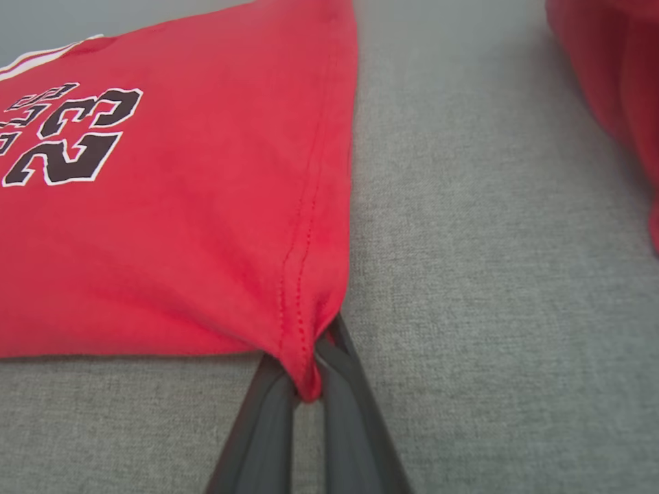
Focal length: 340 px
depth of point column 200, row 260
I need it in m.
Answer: 0.126 m.
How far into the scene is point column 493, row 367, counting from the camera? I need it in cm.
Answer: 10.5 cm.
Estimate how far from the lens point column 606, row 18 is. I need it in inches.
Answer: 5.4 in.
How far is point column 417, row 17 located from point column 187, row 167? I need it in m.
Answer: 0.177 m.
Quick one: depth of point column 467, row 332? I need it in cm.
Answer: 11.1 cm.
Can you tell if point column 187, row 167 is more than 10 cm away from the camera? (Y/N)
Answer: Y.
